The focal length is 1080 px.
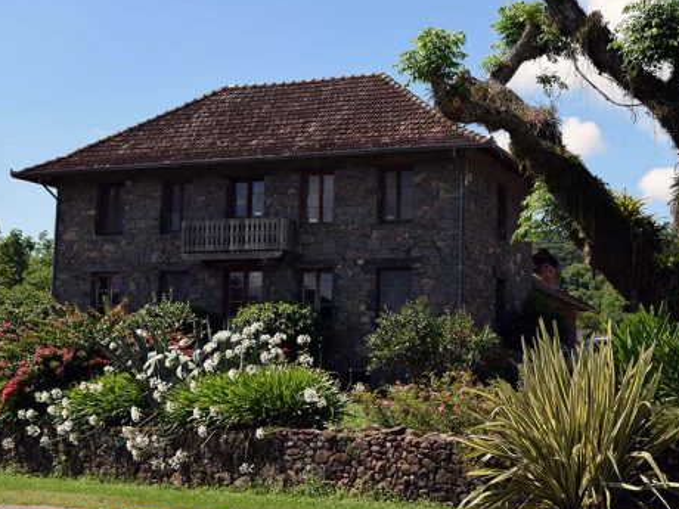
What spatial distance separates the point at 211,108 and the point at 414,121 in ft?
23.6

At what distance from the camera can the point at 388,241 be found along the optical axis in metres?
27.2

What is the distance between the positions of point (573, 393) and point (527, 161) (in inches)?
349

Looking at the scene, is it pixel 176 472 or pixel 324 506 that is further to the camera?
pixel 176 472

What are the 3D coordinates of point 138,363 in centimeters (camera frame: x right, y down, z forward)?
(-315, 171, 1701)

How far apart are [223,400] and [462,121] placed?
6.30 m

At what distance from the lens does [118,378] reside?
57.2 feet

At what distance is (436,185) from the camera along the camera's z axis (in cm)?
2675

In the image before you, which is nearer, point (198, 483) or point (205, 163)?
point (198, 483)

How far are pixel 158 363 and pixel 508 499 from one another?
23.3 ft

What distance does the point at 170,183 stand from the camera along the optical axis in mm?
30341

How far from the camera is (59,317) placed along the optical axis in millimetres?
20322

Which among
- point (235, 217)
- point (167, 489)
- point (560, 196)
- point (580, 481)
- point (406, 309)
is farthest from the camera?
point (235, 217)

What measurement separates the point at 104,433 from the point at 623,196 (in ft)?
33.6

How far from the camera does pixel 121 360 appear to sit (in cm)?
1727

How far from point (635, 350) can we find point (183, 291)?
60.9 feet

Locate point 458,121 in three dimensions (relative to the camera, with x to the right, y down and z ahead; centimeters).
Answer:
(202, -226, 1835)

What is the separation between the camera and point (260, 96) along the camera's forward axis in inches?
1246

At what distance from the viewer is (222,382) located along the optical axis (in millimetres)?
15853

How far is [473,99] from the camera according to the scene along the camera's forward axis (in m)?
18.4

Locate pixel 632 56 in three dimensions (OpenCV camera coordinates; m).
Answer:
(5.15, -3.47, 18.86)

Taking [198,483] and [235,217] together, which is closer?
[198,483]

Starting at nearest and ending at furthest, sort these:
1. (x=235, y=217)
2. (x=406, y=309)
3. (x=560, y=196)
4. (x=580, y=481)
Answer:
(x=580, y=481) < (x=560, y=196) < (x=406, y=309) < (x=235, y=217)
